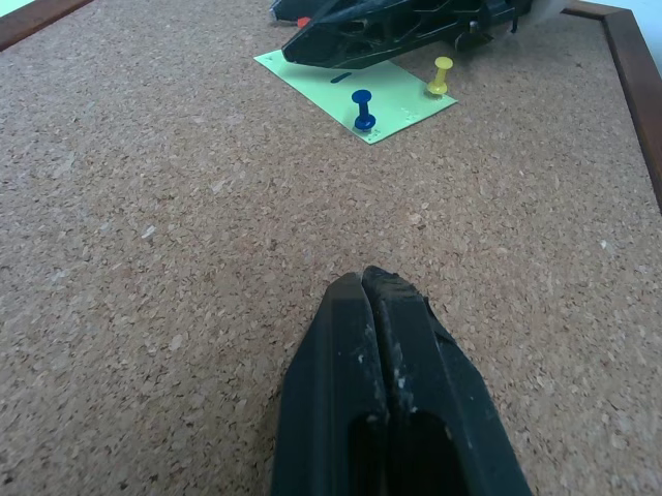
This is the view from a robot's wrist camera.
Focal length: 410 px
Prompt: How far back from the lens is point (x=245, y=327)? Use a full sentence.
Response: Relative to the camera, point (x=245, y=327) sits at a depth of 10cm.

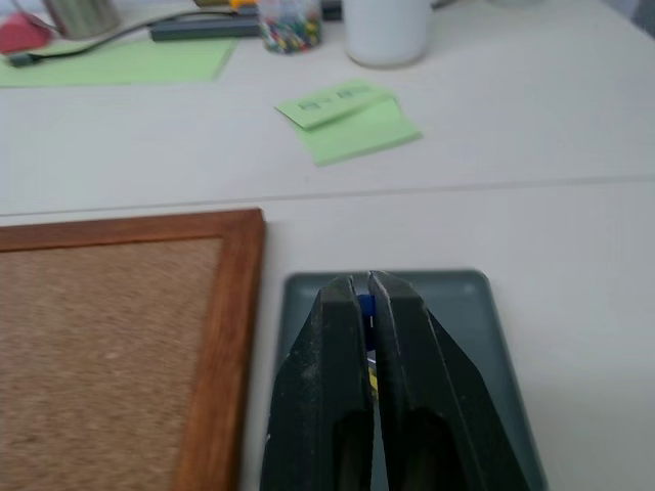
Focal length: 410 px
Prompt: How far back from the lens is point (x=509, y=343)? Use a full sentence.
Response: Relative to the camera, point (x=509, y=343) sits at a depth of 17cm.

